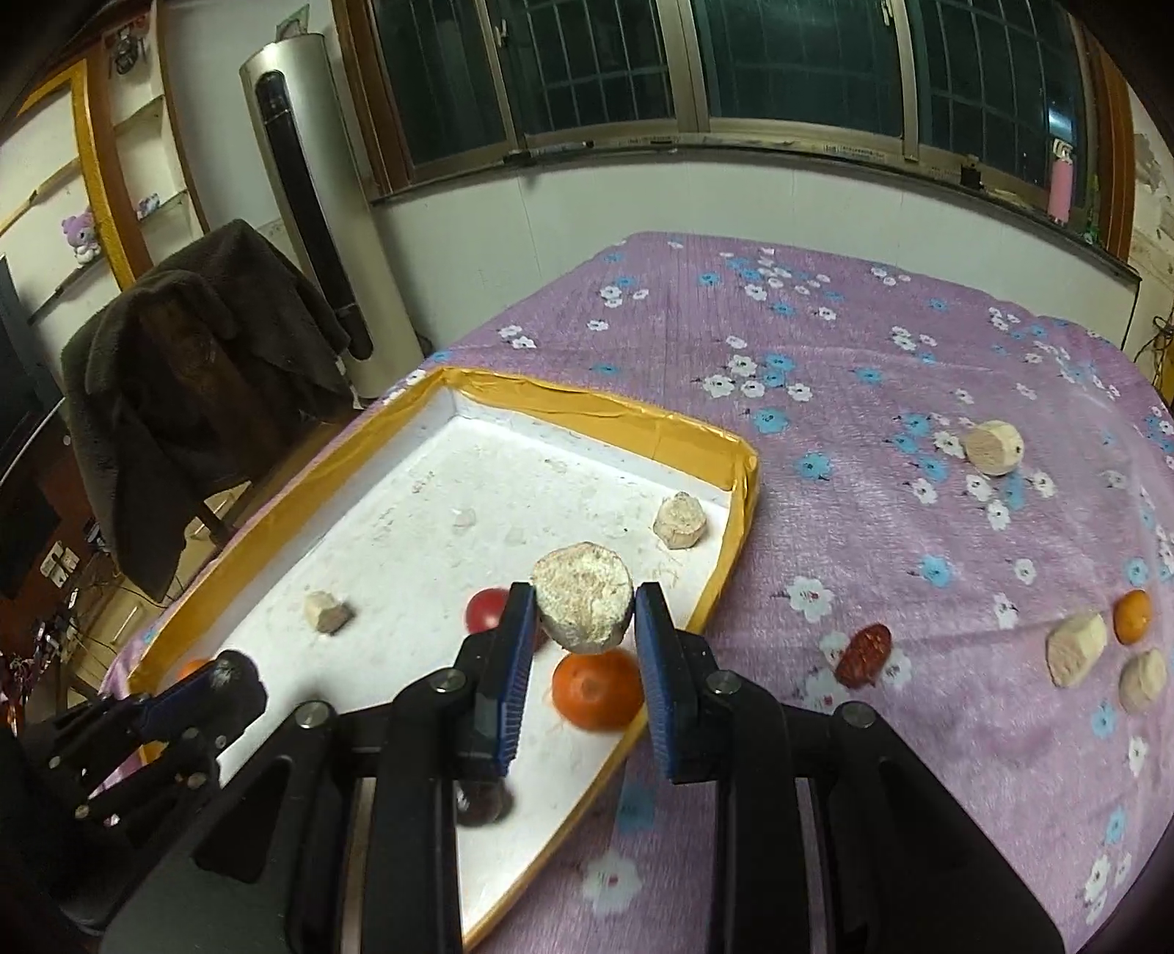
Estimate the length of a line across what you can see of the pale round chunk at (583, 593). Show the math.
Real size ~ 3.0 cm
Edges: (573, 545), (597, 652)
Apparent size = sqrt((597 - 573)**2 + (652 - 545)**2) = 110 px
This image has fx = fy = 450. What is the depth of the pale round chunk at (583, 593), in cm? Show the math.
Distance = focal length * real size / apparent size = 450 * 3.0 / 110 = 12.3 cm
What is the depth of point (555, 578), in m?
0.12
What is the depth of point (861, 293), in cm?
37.7
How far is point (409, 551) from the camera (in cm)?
23.1
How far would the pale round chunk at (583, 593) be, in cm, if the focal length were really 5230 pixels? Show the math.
Distance = focal length * real size / apparent size = 5230 * 3.0 / 110 = 142.6 cm
